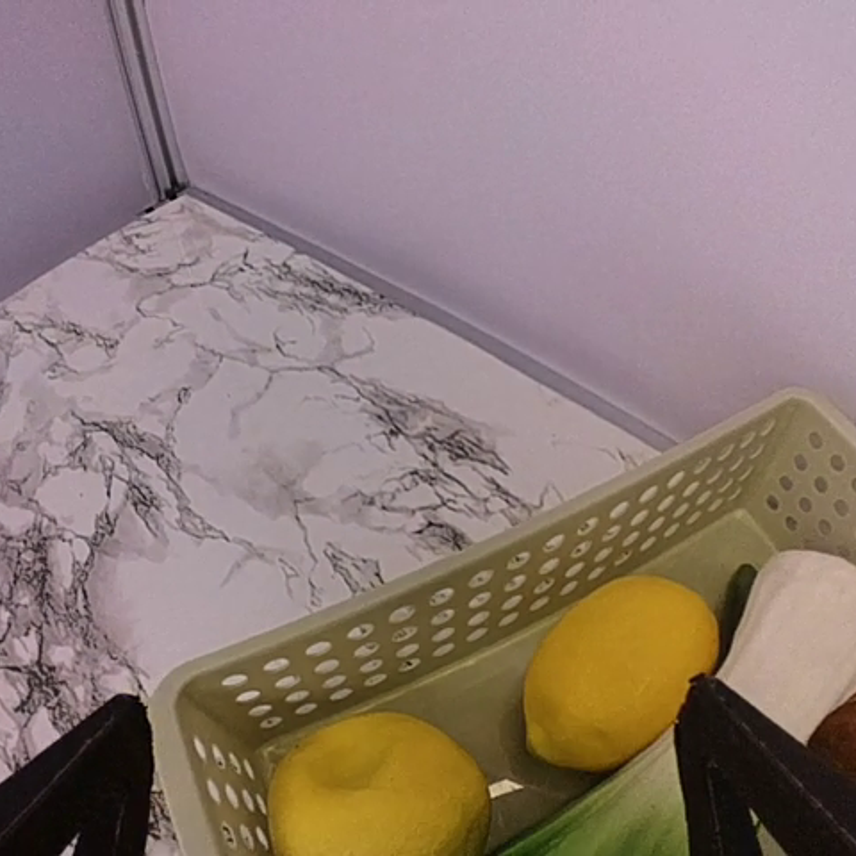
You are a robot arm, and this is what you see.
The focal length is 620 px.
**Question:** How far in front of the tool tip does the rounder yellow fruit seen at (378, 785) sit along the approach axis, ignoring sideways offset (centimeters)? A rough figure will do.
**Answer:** 4 cm

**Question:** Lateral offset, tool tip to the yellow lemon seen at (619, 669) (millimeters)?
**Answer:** 72 mm to the right

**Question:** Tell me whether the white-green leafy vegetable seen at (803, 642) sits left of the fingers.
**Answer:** no

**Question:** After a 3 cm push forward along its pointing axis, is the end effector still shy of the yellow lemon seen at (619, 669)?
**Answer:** yes

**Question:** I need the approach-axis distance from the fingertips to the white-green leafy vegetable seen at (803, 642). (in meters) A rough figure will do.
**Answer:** 0.05 m

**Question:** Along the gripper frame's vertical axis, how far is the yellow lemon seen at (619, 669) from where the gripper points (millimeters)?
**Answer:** 70 mm down

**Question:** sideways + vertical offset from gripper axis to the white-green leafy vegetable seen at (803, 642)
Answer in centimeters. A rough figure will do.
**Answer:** 13 cm to the right, 4 cm down

